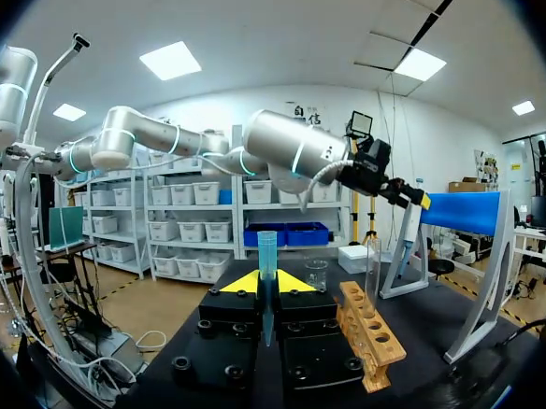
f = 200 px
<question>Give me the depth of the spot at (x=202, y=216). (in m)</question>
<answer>2.49 m</answer>
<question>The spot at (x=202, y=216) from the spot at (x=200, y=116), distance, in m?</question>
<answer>1.43 m</answer>
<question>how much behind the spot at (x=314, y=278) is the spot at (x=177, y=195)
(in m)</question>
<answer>1.54 m</answer>
